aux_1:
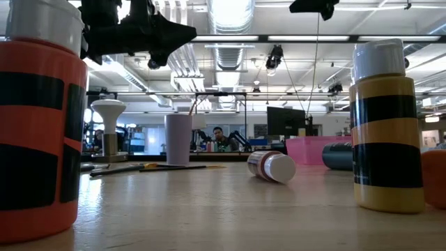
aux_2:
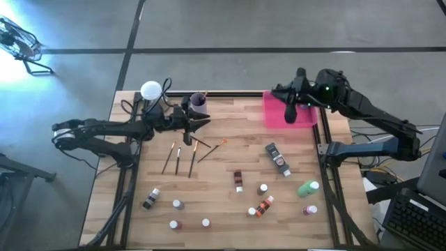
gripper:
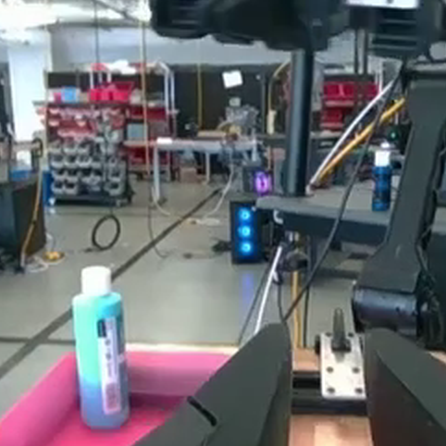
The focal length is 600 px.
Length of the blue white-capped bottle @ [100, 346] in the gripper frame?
Around 16.5 cm long.

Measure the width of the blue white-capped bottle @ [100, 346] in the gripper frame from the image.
Just about 4.8 cm.

